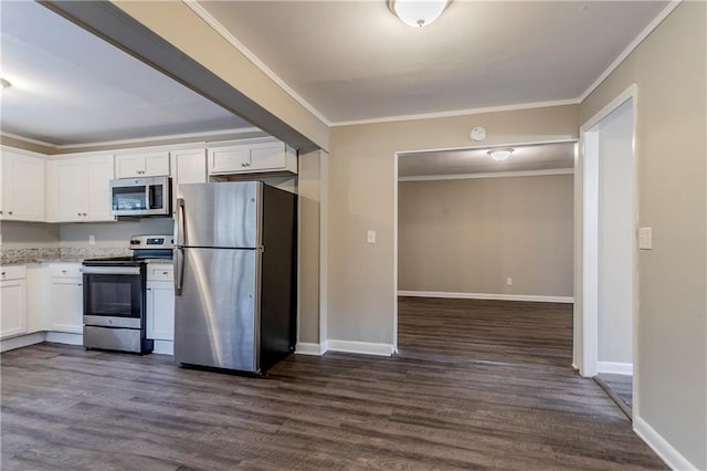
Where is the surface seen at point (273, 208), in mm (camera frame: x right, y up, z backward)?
(-730, 247, -3189)

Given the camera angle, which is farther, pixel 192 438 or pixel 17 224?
pixel 17 224

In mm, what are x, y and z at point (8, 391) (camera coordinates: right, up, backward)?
(-2657, -1203, -2693)

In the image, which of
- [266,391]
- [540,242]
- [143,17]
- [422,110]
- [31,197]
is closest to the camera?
[143,17]

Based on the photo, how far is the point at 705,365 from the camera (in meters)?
1.59

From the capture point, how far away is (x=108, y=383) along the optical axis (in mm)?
2855

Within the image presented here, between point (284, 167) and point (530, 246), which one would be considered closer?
point (284, 167)

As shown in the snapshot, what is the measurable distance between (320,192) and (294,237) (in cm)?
53

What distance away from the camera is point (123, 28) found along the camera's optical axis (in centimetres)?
151

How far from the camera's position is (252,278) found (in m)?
2.95

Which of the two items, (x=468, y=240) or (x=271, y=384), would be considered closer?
(x=271, y=384)

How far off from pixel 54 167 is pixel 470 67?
186 inches

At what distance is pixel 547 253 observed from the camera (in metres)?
6.32

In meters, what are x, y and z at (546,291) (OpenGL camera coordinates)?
(3.50, -1.01, -6.35)

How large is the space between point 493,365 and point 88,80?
4.09 m

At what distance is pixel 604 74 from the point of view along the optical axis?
2.54m

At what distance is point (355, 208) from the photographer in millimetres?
3609

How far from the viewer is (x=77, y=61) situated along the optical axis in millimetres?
2369

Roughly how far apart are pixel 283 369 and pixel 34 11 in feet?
9.48

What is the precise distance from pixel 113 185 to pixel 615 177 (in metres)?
5.03

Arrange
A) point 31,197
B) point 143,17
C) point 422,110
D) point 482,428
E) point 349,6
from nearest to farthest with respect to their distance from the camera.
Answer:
point 143,17, point 349,6, point 482,428, point 422,110, point 31,197

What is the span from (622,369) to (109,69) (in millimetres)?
4668

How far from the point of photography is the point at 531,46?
2.20m
